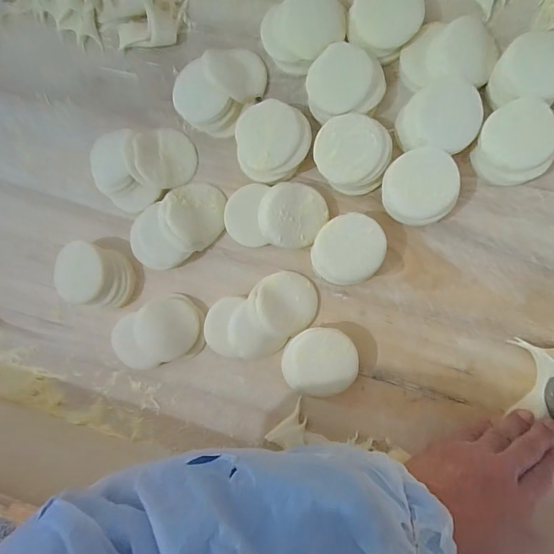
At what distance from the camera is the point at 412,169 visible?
0.341m

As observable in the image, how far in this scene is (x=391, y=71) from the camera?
368 millimetres

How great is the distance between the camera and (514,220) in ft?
1.185

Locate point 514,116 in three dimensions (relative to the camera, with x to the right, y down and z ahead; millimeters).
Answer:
(200, -135, 334)

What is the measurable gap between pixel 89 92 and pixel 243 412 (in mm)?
353

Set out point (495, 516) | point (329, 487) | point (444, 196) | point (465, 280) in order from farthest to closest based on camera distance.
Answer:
point (465, 280), point (444, 196), point (495, 516), point (329, 487)

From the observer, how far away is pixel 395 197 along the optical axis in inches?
13.48

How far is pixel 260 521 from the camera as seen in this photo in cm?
20.8

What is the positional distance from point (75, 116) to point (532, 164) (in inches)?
16.98

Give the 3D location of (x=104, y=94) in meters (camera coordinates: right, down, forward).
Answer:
(-0.171, -0.180, 0.393)

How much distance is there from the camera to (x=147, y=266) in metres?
0.384

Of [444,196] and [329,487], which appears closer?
[329,487]

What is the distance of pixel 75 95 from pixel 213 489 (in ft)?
1.268

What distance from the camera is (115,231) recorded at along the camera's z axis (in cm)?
40.0

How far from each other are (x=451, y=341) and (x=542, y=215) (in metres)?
0.140

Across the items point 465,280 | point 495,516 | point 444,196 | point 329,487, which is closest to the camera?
point 329,487

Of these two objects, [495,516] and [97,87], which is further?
[97,87]

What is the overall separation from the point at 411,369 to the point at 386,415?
0.167 feet

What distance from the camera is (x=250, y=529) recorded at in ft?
0.669

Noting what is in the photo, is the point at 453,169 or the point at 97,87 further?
the point at 97,87

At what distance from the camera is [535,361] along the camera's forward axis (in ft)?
1.177

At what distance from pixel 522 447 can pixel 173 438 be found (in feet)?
1.014

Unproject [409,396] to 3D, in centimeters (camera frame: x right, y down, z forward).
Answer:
(12.6, 11.3, 37.7)
